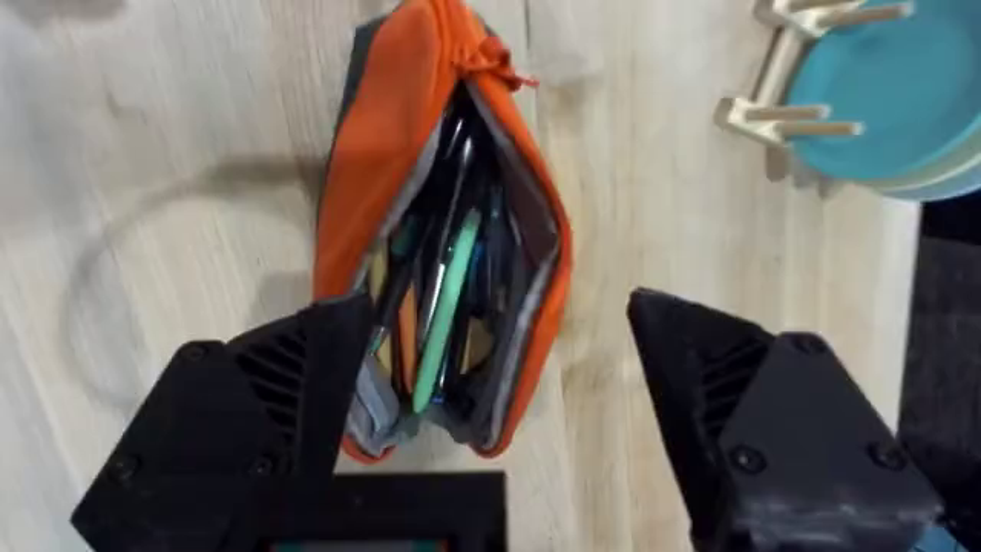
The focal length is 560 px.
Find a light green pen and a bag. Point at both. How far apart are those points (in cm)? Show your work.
Light green pen: at (445, 307), depth ≈ 29.3 cm
Bag: at (437, 230), depth ≈ 28.3 cm
Gap in the image plane ≈ 4.0 cm
Depth gap = 29.3 - 28.3 = 1.0 cm
Distance = √(gap in the image plane² + depth gap²) = √(4.0² + 1.0²) = 4.1 cm
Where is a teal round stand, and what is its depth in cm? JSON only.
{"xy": [888, 92], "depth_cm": 31.2}
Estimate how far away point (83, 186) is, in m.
0.266
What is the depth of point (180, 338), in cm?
29.7
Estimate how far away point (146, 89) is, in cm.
26.5
